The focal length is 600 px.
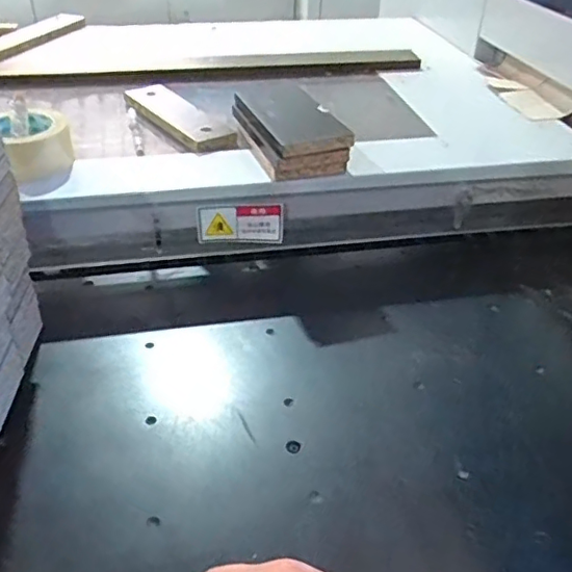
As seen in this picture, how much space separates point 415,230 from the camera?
2.682 ft

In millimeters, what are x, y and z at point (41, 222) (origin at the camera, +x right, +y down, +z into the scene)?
(-273, -71, 671)

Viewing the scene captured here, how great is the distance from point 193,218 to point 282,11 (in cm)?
218.3

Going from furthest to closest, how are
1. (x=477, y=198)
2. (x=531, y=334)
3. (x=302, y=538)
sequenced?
(x=477, y=198), (x=531, y=334), (x=302, y=538)

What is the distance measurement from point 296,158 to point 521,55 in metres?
0.752

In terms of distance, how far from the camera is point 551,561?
17.96 inches

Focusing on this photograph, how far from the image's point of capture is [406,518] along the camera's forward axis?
482mm

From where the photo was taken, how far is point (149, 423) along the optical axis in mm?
554

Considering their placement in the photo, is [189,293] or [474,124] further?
[474,124]

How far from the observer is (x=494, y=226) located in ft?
2.766

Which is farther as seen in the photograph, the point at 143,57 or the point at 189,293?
the point at 143,57

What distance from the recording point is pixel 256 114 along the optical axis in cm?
74.5

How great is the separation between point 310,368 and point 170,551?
0.227 meters

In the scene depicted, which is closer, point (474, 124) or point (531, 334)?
point (531, 334)

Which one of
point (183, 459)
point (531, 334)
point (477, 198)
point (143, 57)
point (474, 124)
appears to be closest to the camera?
point (183, 459)

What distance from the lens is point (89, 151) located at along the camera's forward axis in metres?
0.841

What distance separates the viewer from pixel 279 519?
1.568 ft

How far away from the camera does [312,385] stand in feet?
1.942

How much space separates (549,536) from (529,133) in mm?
698

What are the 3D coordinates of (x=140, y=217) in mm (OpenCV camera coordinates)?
(-166, -78, 689)

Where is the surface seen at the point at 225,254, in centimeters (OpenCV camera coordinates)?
(-7.4, -3.9, 73.3)

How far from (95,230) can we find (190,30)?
26.23 inches

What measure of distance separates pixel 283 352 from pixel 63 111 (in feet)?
1.695
